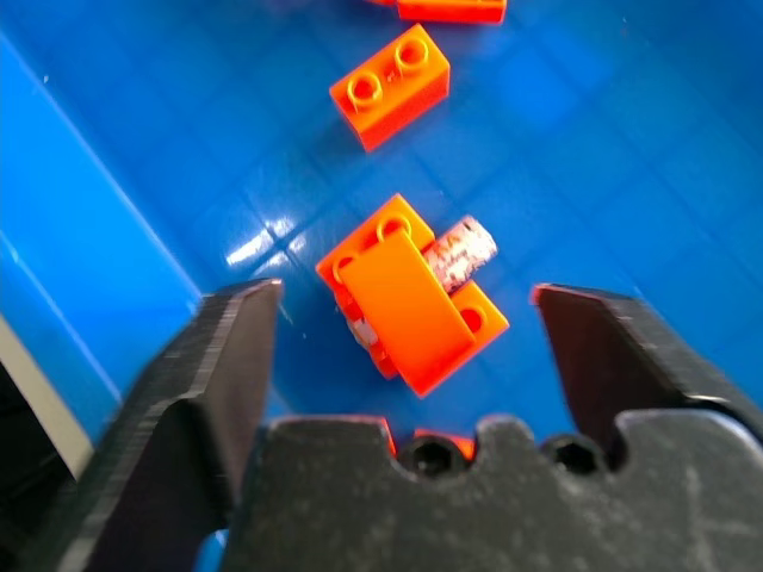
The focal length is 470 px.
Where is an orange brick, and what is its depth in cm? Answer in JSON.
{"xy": [403, 80], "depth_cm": 13.5}
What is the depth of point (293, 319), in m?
0.145
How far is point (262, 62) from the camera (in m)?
0.156
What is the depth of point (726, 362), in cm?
13.4
